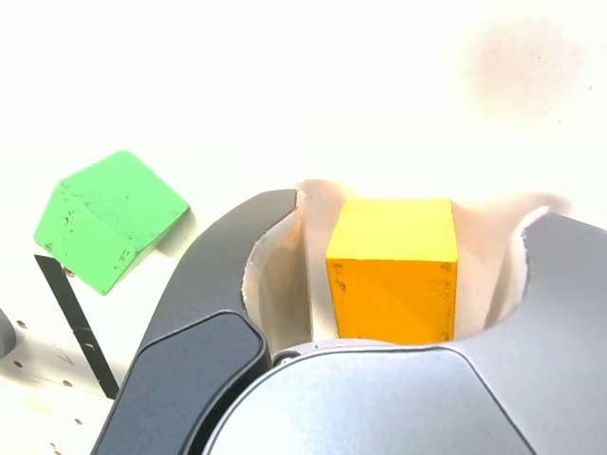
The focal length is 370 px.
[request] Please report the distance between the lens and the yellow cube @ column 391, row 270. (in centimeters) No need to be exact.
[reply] 11
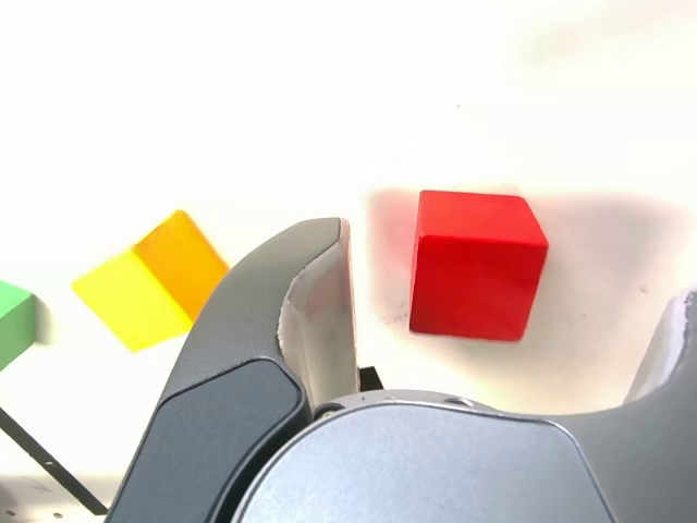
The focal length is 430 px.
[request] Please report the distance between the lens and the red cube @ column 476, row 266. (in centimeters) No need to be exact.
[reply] 14
